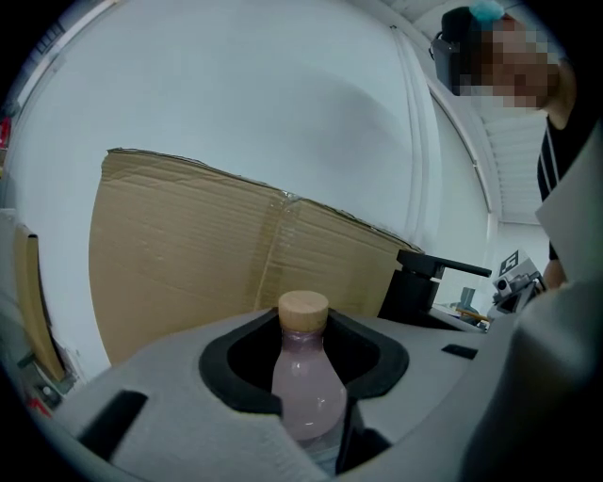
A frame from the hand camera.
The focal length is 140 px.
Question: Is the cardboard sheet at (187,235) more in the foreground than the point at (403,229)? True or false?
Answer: true

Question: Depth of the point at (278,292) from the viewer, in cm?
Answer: It's about 17.4 centimetres away.

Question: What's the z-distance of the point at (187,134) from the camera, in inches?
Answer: 5.6 inches or so.

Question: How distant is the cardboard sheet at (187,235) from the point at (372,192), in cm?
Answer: Just about 30.5 centimetres.

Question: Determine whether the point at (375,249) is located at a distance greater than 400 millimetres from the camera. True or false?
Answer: false

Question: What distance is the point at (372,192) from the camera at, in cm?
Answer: The point at (372,192) sits about 25.1 centimetres away.

